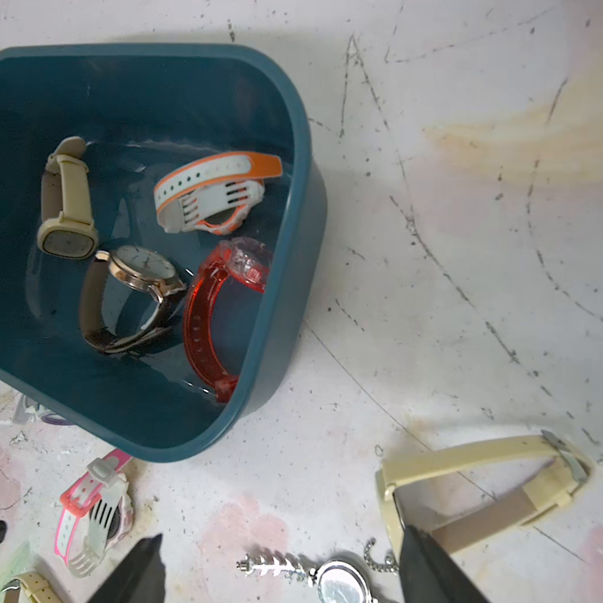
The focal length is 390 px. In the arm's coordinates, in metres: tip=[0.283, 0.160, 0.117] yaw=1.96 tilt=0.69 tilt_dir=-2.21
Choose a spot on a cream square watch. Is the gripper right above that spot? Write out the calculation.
Cream square watch: at (480, 483)
Going straight down, the gripper lands at: (365, 472)
Gap right in the image: about 0.051 m
Gap up in the image: about 0.000 m
Image right, in the arm's axes = (cos(yaw), sin(yaw)) = (cos(1.96), sin(1.96)) = (-0.379, 0.925)
Image up, in the arm's axes = (-sin(yaw), cos(yaw)) = (-0.925, -0.379)
Move = gap right * image right + gap up * image up = 0.051 * (-0.379, 0.925) + 0.000 * (-0.925, -0.379) = (-0.019, 0.047) m
New position = tip + move = (0.283, 0.160) + (-0.019, 0.047) = (0.264, 0.207) m
Length of the move = sqrt((-0.019)^2 + 0.047^2) = 0.051 m
Lined up (within 0.02 m)? 0.051 >= 0.02, so no
